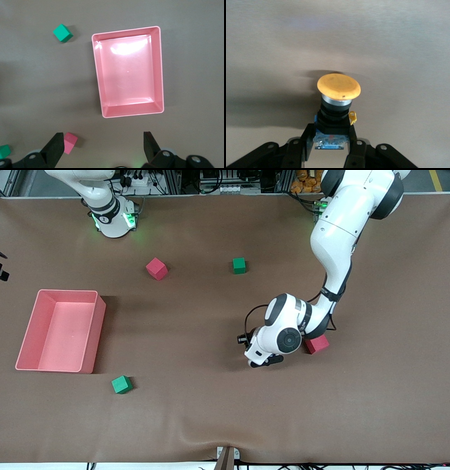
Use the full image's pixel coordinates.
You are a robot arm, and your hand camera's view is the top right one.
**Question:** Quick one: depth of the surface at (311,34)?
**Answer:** I'd say 0.114 m.

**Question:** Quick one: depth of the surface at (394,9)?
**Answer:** I'd say 0.114 m.

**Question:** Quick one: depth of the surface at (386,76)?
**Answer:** I'd say 0.148 m.

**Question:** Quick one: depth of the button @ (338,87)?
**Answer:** I'd say 0.116 m.

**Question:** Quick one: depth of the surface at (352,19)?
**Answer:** I'd say 0.113 m.

